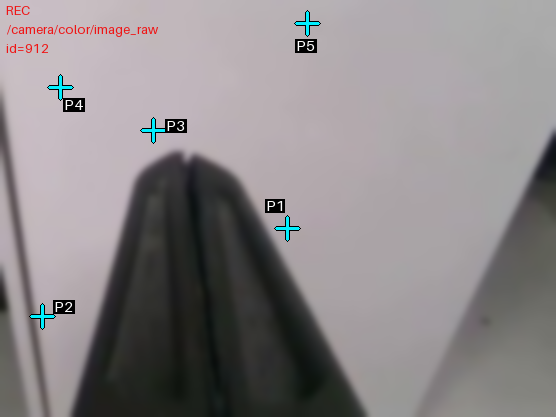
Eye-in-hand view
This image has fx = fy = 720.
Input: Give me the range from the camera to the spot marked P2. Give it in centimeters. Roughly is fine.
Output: approx. 38 cm
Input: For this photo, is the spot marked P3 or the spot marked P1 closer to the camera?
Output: the spot marked P3
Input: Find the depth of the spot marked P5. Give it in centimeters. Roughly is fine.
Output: approx. 29 cm
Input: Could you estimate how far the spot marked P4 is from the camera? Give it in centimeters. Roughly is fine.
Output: approx. 29 cm
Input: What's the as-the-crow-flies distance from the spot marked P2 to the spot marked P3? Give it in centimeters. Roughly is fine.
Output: approx. 14 cm
